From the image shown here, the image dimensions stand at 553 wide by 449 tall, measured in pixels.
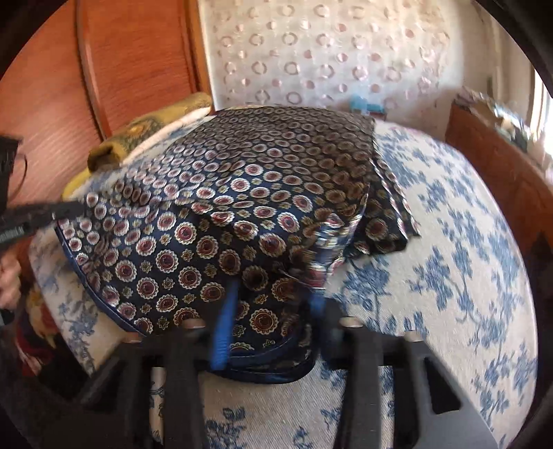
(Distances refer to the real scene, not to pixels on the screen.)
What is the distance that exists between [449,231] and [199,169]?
0.26m

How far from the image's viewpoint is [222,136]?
265 millimetres

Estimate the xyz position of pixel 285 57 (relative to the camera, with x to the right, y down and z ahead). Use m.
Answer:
(0.121, -1.593, 1.496)

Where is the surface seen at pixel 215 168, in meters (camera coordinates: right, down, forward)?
(-0.059, -0.062, 0.207)

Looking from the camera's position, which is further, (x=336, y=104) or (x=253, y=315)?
(x=336, y=104)

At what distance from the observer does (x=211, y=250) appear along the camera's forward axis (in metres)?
0.14

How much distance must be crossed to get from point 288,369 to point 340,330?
0.121 ft

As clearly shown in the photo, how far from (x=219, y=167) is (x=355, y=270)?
0.16 metres

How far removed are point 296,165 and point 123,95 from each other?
988mm

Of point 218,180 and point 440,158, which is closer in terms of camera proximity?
point 218,180

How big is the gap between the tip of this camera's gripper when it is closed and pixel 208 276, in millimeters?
42

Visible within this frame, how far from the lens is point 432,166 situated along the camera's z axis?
229 mm

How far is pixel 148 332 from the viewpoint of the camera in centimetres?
10.3

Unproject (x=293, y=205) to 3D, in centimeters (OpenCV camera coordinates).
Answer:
(1.5, -1.7, 15.3)

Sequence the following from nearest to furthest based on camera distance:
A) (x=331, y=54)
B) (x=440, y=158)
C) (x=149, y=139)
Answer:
(x=440, y=158), (x=149, y=139), (x=331, y=54)

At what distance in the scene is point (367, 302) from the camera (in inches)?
4.63

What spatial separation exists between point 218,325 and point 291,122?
26.7 cm

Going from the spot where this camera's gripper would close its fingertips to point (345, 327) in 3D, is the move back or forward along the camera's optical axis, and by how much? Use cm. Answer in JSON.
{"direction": "back", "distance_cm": 5.6}

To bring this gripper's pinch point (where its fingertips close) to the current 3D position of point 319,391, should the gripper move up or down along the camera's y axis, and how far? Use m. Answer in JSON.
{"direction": "down", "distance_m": 0.047}

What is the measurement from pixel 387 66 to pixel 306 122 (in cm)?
189.4

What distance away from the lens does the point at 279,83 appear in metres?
1.72

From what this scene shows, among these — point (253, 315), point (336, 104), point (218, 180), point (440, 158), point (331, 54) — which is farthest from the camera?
point (336, 104)

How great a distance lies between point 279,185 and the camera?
6.80 inches

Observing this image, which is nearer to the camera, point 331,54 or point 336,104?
point 331,54

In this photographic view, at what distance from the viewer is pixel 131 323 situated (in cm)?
10.4

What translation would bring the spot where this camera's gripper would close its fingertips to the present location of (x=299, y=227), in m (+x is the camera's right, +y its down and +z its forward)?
(0.017, -0.038, 0.010)

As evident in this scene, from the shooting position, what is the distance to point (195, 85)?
3.468ft
